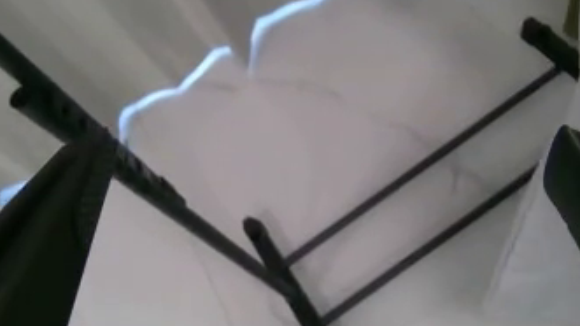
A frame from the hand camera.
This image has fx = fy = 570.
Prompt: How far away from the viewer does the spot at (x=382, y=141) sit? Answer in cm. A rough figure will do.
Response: That's 122 centimeters.

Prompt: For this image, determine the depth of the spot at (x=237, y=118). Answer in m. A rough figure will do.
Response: Around 1.37 meters.

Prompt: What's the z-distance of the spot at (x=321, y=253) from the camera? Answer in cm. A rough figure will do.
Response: 115 centimeters, roughly.

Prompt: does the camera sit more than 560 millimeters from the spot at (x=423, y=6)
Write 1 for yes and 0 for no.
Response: 1

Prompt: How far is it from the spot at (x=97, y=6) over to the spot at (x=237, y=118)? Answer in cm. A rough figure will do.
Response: I'd say 40 centimeters.

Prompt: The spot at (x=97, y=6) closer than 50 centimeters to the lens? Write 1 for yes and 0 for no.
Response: 0

